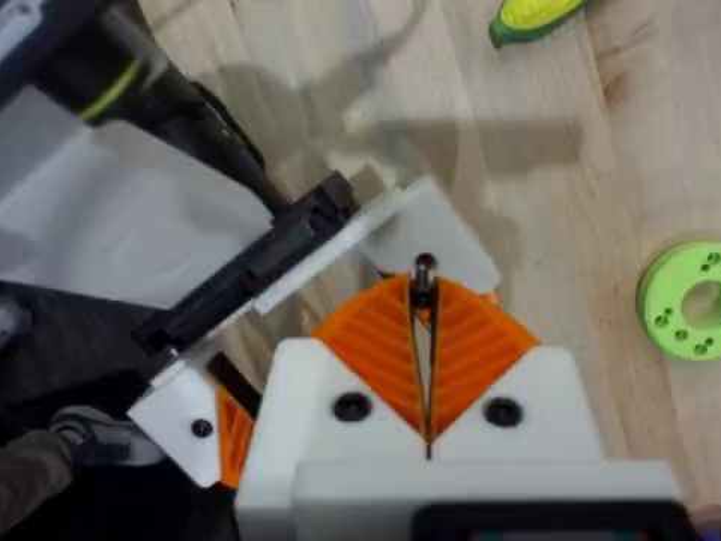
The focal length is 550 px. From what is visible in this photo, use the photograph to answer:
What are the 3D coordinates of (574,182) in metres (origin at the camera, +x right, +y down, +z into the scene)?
(0.155, -0.064, 0.386)

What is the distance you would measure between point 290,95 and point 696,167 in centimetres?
29.5

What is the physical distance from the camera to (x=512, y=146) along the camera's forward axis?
0.385 m

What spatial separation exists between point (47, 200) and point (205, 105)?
9.6cm

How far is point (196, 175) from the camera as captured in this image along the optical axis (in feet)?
0.622

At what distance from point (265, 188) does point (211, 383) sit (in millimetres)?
93

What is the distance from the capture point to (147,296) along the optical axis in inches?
8.33

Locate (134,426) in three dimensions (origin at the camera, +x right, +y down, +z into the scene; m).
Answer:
(-0.568, 0.394, 1.462)

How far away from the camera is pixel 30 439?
1342mm

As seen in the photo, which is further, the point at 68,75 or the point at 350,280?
the point at 350,280

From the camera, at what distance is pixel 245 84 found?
39.5 cm

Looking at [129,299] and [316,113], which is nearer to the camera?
[129,299]

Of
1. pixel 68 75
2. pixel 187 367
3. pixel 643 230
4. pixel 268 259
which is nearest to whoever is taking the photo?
pixel 68 75

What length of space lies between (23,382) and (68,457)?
0.263 meters

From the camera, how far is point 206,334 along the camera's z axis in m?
0.248

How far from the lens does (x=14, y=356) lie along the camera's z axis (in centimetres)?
146.5

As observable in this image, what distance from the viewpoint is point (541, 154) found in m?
0.384

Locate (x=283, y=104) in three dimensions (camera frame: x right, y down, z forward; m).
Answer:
(-0.054, -0.118, 0.396)

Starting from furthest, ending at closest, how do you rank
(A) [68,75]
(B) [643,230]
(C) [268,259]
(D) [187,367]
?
(B) [643,230], (D) [187,367], (C) [268,259], (A) [68,75]

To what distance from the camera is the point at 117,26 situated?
0.383 feet

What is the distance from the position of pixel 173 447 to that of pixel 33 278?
122mm

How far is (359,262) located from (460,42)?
17.2 cm

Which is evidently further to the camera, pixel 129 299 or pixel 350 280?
pixel 350 280
